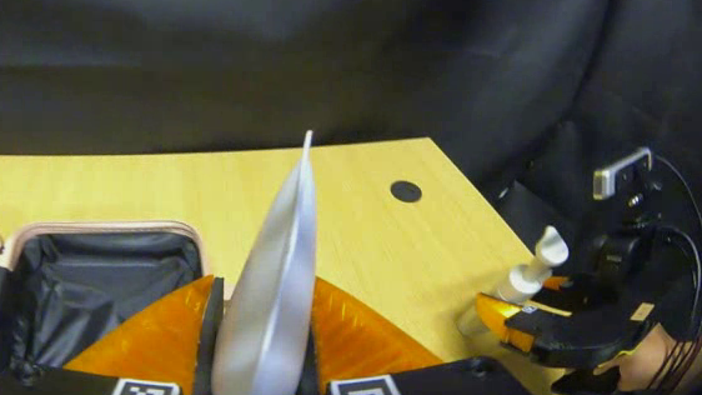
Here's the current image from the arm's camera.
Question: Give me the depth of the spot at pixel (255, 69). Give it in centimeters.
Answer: 49.9 cm

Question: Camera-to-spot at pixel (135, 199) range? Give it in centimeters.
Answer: 48.3 cm

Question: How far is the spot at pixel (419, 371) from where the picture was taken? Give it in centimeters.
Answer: 8.5 cm

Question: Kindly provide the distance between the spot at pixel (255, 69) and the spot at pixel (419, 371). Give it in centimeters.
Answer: 50.2 cm

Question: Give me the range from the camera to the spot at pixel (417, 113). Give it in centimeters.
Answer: 68.4 cm

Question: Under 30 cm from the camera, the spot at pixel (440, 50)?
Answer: no

